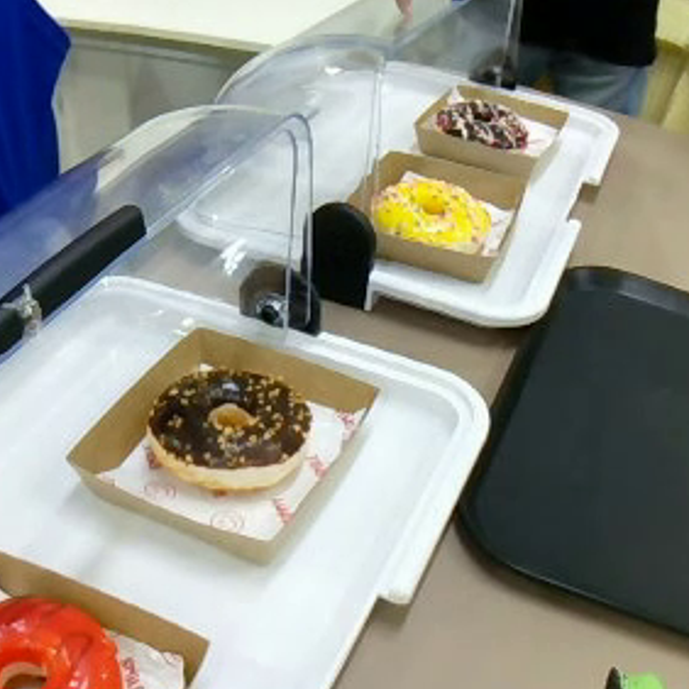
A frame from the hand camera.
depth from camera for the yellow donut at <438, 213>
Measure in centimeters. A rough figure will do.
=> Its depth is about 68 centimeters.
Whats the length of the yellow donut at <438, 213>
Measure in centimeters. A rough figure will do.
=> It's 10 centimeters long.
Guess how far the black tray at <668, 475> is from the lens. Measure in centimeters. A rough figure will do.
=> 53 centimeters from the camera.
